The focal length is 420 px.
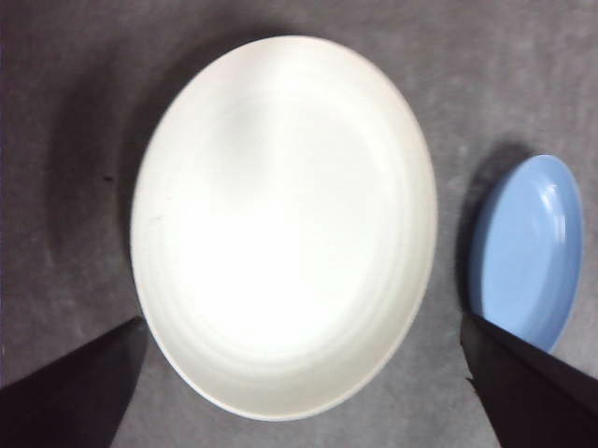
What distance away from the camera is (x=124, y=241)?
7.66 inches

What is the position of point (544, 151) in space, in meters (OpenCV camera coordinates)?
(0.245, -0.075, 0.439)

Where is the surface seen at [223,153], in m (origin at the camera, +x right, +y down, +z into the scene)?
(-0.043, -0.037, 0.220)

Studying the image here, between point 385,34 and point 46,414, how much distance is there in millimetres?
286

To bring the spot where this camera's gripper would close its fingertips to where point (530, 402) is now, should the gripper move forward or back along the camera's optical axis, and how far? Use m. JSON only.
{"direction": "back", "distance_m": 0.034}

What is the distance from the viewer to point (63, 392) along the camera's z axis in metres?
0.086

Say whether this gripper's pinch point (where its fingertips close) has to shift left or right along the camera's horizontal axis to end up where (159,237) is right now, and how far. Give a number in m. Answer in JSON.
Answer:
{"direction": "left", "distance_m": 0.069}

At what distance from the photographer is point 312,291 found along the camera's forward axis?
26.3 centimetres

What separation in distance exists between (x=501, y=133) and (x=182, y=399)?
0.338 m

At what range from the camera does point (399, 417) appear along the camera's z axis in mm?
326

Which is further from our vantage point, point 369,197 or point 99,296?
point 369,197

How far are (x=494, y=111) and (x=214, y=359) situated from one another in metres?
0.315

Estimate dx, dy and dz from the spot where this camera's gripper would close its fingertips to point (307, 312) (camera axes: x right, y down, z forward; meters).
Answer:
(0.000, 0.025, 0.140)

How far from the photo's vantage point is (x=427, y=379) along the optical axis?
13.53 inches

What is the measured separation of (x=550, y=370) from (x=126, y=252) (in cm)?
17.2

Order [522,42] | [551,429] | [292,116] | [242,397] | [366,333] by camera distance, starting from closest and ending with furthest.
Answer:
[551,429], [242,397], [292,116], [366,333], [522,42]

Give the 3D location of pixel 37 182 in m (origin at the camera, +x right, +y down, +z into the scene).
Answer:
(-0.109, -0.017, 0.173)

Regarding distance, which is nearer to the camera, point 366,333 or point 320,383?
point 320,383

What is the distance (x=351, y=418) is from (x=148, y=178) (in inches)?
8.50

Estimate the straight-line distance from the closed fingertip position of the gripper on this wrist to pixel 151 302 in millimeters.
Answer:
92

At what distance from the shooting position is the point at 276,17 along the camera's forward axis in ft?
0.782

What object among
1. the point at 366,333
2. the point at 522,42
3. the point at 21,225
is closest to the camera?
the point at 21,225

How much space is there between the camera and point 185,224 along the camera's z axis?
0.210 meters

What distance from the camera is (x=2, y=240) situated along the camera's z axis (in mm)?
166

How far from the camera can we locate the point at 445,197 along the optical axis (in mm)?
340

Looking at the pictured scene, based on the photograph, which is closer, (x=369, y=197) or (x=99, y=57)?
(x=99, y=57)
